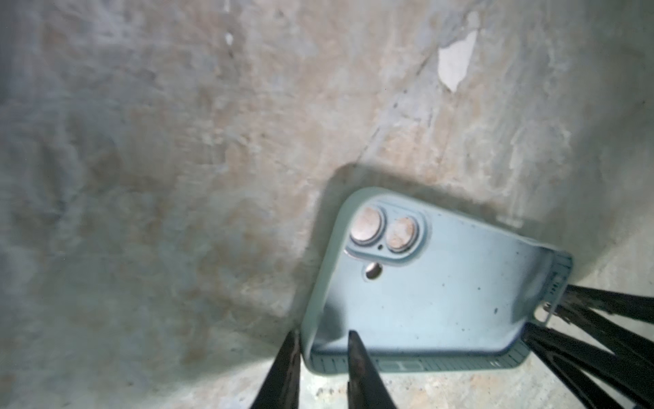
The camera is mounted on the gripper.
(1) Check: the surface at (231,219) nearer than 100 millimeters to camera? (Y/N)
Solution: Y.
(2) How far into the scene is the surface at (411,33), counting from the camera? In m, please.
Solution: 0.08 meters.
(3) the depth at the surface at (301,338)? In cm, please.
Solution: 9 centimeters.
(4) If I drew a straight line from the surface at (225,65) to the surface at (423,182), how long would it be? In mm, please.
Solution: 81 millimeters.
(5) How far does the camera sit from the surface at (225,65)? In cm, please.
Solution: 6 centimeters.
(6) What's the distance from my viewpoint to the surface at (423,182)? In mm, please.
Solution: 95 millimeters.
